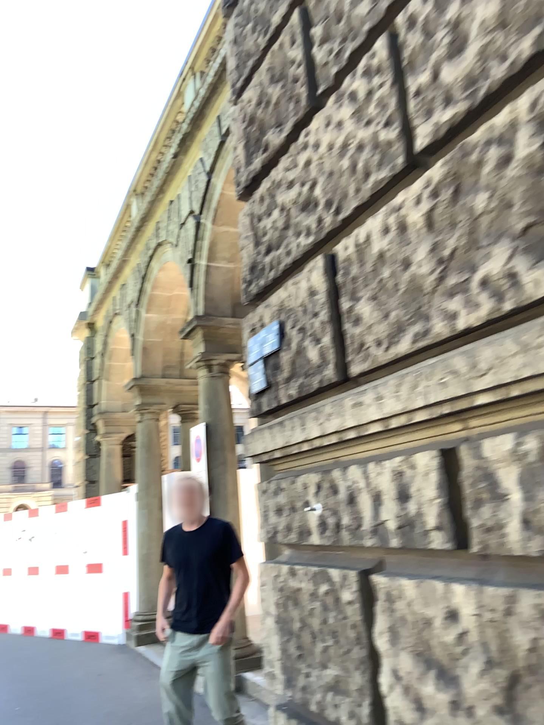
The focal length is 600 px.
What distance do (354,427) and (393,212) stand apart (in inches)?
25.0

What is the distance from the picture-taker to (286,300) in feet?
7.52

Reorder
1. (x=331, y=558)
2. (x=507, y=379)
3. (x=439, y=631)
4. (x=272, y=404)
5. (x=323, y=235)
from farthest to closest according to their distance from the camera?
(x=272, y=404) → (x=323, y=235) → (x=331, y=558) → (x=439, y=631) → (x=507, y=379)

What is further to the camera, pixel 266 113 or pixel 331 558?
pixel 266 113

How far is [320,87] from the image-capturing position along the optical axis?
6.91 feet

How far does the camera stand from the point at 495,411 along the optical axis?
141cm

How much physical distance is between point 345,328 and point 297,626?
3.44 feet

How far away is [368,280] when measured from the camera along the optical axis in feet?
5.94

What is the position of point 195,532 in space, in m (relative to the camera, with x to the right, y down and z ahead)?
(-0.47, 1.04, 3.64)

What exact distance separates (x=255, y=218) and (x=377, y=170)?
2.75ft

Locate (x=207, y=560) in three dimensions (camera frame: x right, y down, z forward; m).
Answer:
(-0.39, 1.18, 3.56)

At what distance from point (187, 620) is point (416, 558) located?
244cm

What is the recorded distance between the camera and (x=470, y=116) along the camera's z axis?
4.79 feet

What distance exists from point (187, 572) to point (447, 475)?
8.51 feet

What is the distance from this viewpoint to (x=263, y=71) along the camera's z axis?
255 cm

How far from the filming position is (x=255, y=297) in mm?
2572

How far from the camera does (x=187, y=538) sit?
12.1 feet

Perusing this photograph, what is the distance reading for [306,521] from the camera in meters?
2.05

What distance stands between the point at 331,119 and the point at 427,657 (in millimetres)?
1643

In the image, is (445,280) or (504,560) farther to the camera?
(445,280)

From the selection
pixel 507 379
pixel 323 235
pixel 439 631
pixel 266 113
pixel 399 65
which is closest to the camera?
pixel 507 379

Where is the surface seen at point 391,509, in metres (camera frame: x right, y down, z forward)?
(0.32, 0.41, 1.64)

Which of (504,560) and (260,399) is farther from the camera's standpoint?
(260,399)
